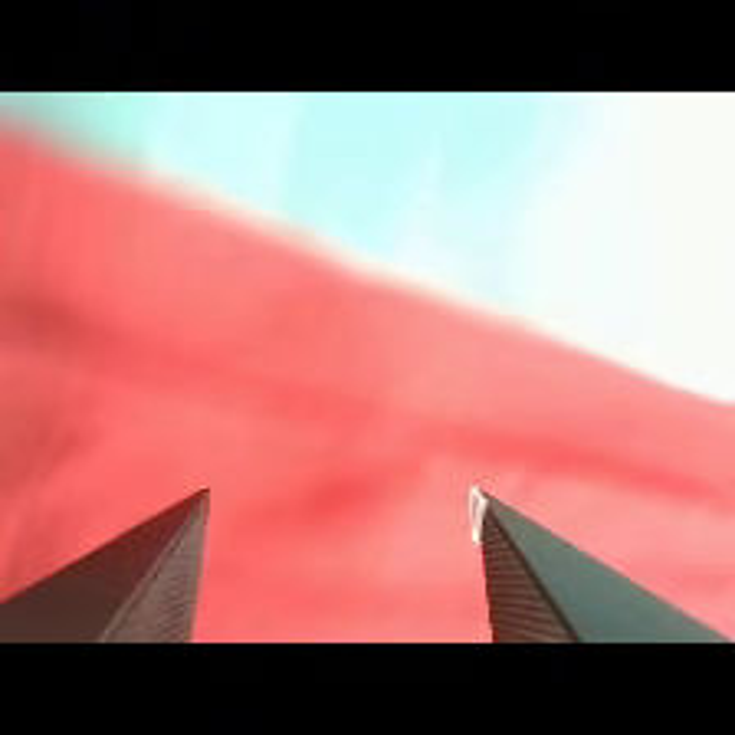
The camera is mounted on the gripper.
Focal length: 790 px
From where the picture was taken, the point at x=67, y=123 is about 18.8 centimeters away.
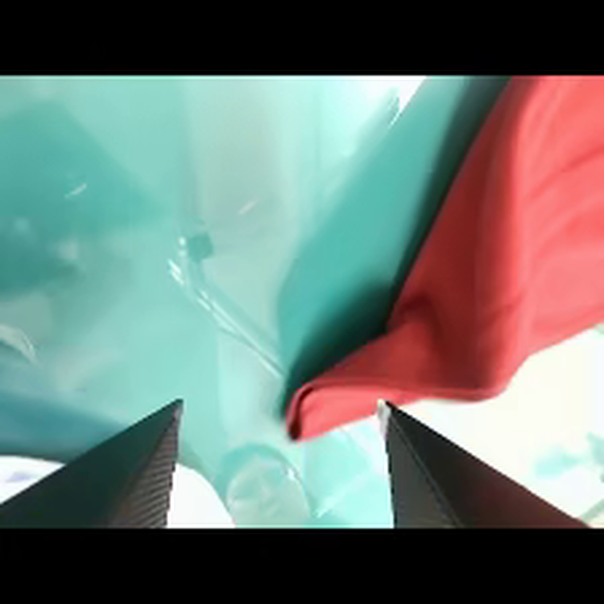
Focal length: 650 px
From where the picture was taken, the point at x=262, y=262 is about 23.6 centimeters away.
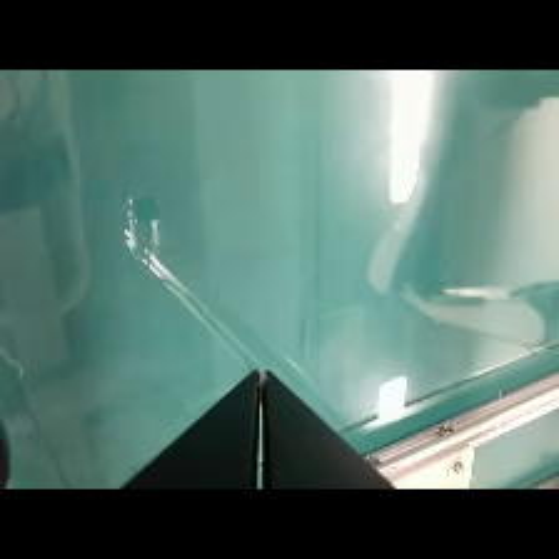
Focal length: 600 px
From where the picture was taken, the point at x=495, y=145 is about 38.8 centimeters away.
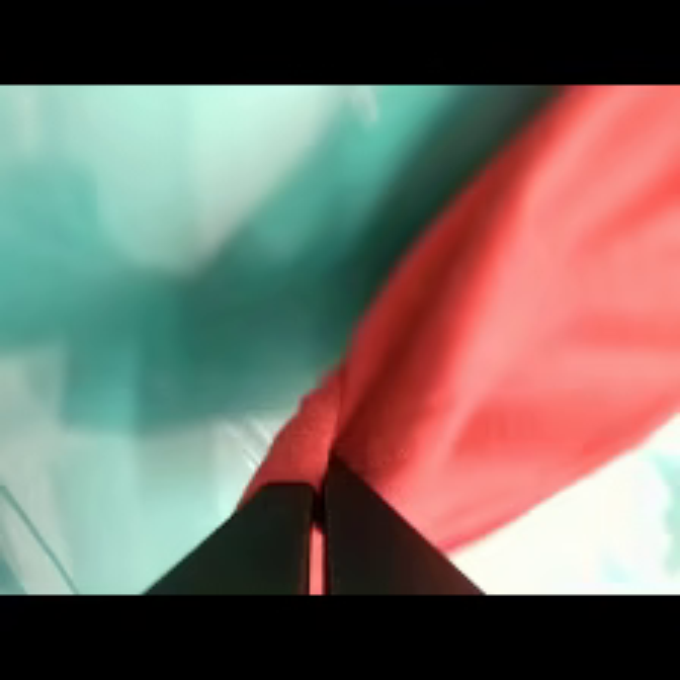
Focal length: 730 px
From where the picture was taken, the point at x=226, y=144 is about 17.7 centimeters away.
